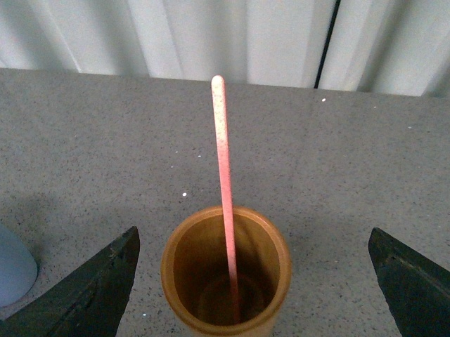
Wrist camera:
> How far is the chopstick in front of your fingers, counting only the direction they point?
0.073 meters
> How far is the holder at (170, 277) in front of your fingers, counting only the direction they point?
0.040 meters
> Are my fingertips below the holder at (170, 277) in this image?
no
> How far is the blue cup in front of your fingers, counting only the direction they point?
0.103 meters
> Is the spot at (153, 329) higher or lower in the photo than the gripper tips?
lower
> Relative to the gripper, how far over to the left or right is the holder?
left: 0.041 meters
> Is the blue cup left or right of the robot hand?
left
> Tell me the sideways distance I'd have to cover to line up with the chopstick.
left: 0.009 meters
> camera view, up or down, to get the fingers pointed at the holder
down
